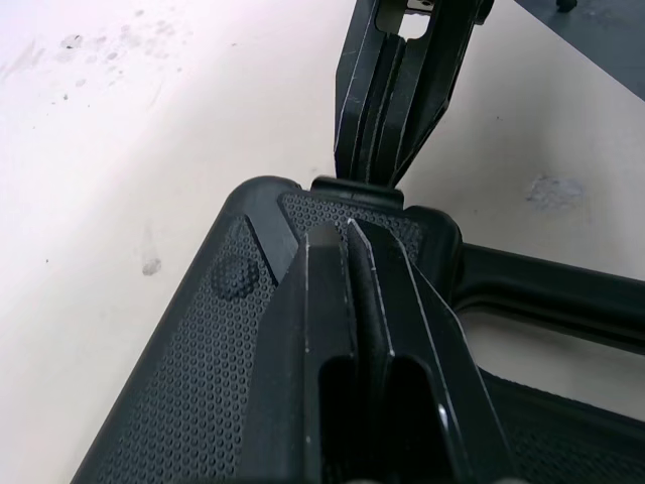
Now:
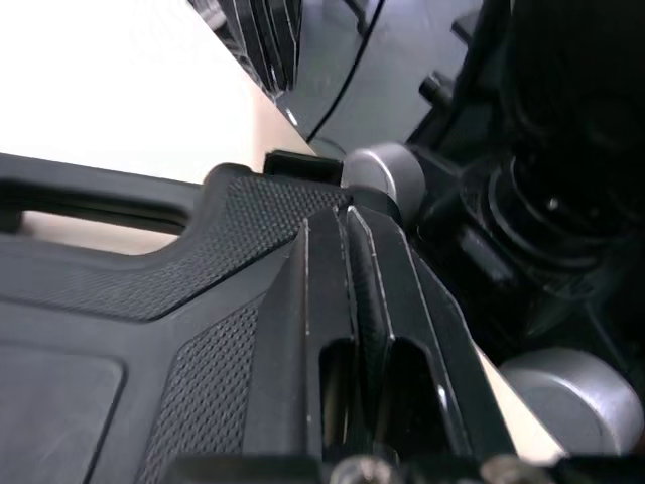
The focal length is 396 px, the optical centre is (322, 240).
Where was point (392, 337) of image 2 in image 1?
on the gripper
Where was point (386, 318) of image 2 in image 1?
on the gripper
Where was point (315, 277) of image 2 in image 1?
on the gripper
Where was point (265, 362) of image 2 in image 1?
on the gripper
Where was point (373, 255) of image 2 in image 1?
on the gripper
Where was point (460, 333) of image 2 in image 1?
on the gripper
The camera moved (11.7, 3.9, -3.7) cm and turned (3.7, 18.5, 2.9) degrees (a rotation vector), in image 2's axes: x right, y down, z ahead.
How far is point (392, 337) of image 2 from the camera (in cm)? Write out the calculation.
Same point in image 1: it moves with the camera, so can't triangulate
Depth ≈ 5.7 cm
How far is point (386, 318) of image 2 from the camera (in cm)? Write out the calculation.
Same point in image 1: it moves with the camera, so can't triangulate
Depth ≈ 6.0 cm
